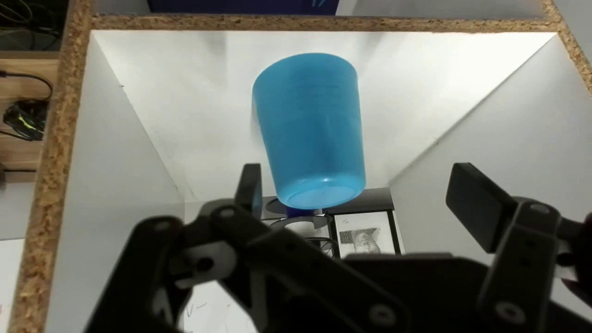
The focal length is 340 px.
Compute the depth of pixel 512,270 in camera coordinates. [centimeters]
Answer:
8.0
